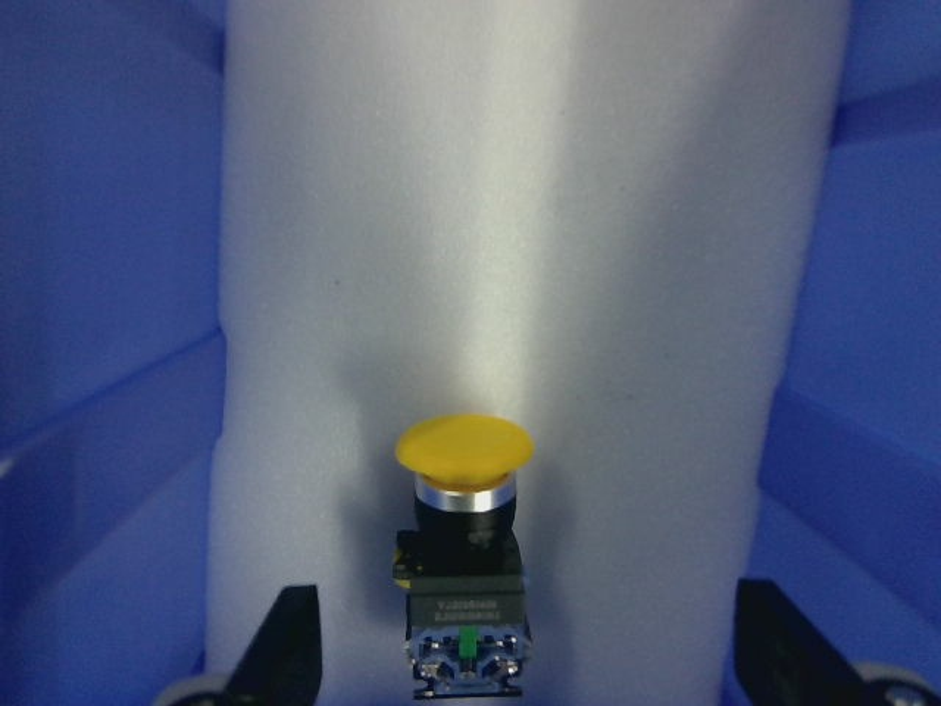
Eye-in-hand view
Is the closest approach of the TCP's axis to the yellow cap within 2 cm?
no
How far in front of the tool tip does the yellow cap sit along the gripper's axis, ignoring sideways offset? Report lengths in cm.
3.1
